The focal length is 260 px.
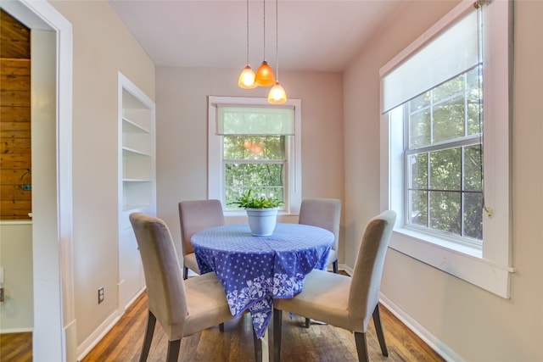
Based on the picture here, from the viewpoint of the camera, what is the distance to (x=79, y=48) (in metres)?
1.70

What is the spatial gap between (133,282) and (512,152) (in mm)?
3040

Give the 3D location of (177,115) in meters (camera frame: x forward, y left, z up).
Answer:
(3.12, 1.14, 0.80)

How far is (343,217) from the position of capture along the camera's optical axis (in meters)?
3.30

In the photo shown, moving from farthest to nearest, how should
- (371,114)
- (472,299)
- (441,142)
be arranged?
(371,114), (441,142), (472,299)

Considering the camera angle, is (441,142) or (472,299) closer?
(472,299)

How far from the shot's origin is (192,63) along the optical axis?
3.04 meters

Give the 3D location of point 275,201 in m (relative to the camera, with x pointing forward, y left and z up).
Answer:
(1.89, -0.03, -0.15)

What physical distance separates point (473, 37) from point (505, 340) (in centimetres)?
159

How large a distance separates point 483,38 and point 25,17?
7.93ft

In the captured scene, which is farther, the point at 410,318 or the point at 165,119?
the point at 165,119

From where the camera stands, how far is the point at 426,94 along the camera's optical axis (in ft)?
6.53

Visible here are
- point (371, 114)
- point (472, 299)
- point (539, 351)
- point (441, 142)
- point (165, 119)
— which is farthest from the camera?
point (165, 119)

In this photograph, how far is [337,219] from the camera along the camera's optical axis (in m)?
2.62

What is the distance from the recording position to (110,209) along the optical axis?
2.10 metres

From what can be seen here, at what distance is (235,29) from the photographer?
2375 mm

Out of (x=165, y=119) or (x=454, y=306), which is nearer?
(x=454, y=306)

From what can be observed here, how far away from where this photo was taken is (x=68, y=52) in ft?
5.11

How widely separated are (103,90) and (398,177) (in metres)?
2.54

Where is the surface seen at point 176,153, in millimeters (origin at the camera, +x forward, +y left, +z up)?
(3115, 1159, 340)

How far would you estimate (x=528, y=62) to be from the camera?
1.16 metres

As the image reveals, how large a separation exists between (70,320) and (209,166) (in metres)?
1.93

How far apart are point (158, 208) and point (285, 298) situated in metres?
2.18
